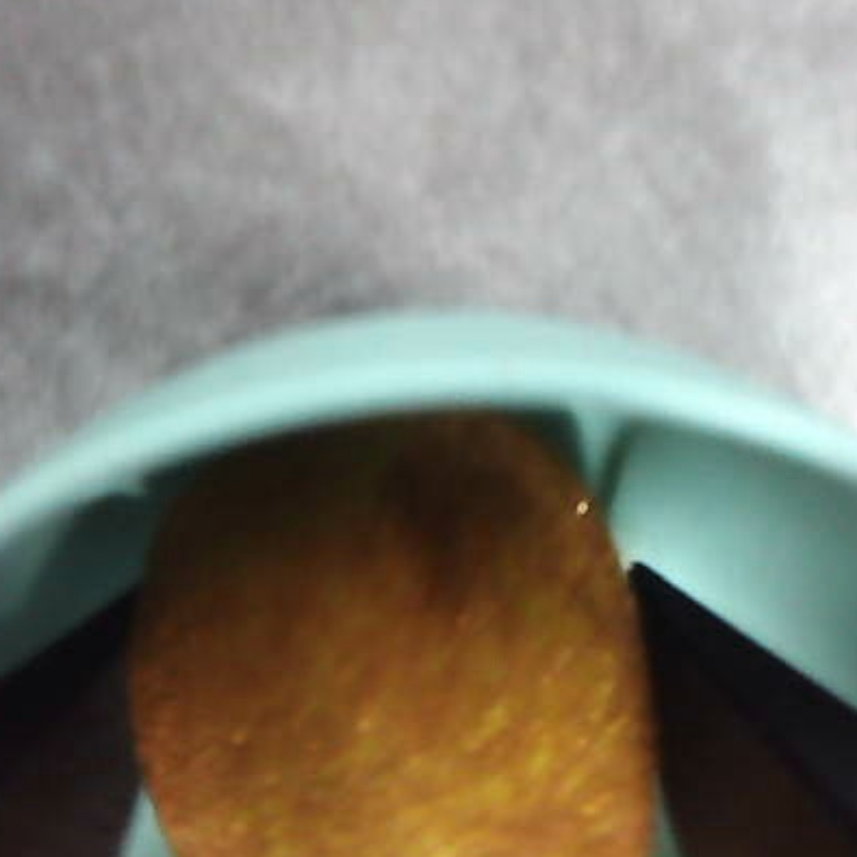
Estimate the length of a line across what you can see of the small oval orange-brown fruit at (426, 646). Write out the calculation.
Physical size ≈ 4.7 cm
Edges: (133, 646), (641, 646)
Size in pixels = 641 − 133 = 508 px
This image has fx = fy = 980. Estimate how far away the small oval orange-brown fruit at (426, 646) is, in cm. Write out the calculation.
Distance = focal length × physical size / size in pixels = 980 × 4.7 / 508 = 9.1 cm
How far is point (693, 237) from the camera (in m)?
0.12
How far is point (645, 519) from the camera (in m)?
0.14
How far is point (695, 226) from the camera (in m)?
0.12
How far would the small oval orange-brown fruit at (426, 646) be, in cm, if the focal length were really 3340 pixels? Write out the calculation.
Distance = focal length × physical size / size in pixels = 3340 × 4.7 / 508 = 30.9 cm
